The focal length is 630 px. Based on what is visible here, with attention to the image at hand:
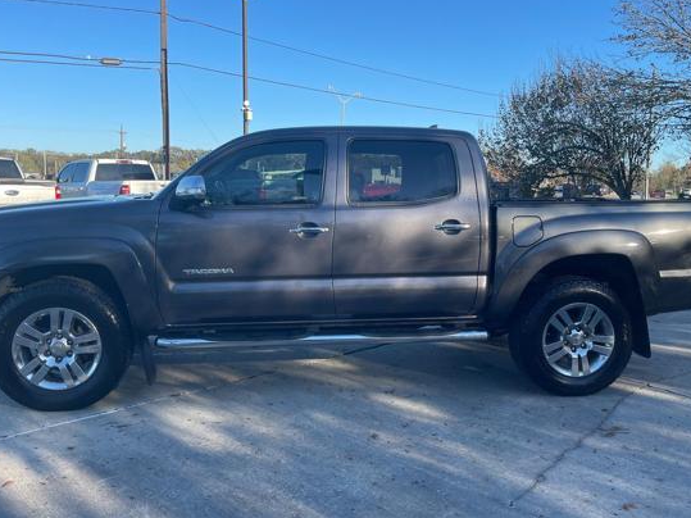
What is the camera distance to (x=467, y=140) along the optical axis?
189 inches

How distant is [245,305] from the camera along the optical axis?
438 cm

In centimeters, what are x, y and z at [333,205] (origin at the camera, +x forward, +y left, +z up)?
(446, 8, 38)

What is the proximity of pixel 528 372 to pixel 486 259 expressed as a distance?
2.90 feet

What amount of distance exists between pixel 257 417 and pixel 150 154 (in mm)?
45709

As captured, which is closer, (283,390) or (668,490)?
(668,490)

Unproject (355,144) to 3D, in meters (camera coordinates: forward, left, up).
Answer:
(4.61, -0.07, 0.84)

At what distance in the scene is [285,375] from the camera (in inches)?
203

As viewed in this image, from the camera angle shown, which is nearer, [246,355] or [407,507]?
[407,507]

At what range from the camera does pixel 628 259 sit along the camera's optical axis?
15.2 feet

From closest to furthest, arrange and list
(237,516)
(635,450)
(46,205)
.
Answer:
1. (237,516)
2. (635,450)
3. (46,205)

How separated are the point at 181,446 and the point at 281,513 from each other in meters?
1.01

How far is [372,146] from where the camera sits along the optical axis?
4644 mm

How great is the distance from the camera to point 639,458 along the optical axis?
3.65 m

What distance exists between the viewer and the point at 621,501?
3.17 meters

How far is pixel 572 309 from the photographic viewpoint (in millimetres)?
4720

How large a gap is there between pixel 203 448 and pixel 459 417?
1685 millimetres

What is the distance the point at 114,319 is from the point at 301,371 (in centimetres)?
164

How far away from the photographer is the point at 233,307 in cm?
438

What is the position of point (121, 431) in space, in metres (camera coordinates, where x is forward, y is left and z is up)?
(4.00, 1.42, -1.09)

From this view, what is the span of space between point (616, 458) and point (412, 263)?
176 cm

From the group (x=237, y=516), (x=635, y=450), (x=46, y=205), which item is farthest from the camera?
(x=46, y=205)

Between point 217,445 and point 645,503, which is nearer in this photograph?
point 645,503
